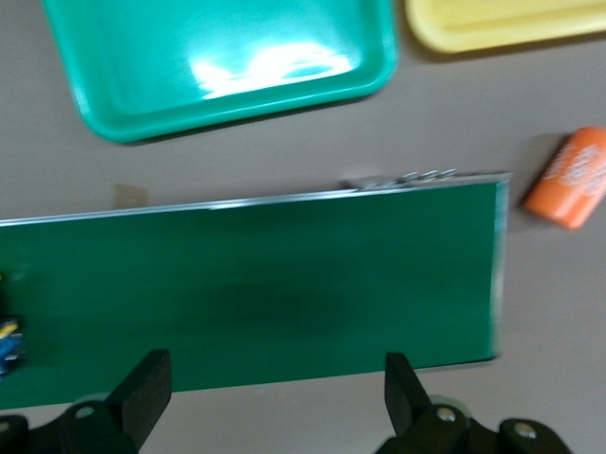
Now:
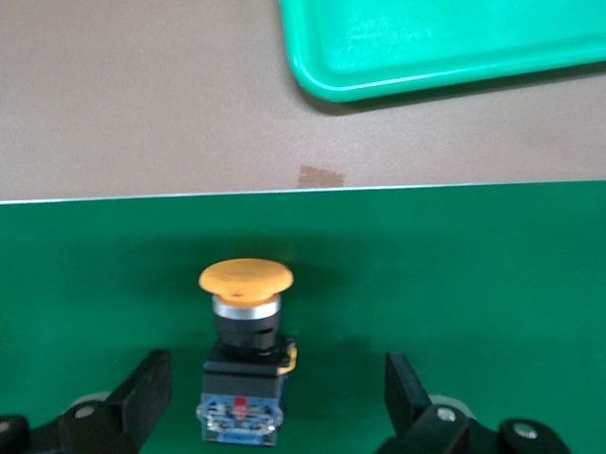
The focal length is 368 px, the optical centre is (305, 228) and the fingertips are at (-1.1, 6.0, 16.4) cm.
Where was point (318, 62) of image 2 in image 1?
[107, 110]
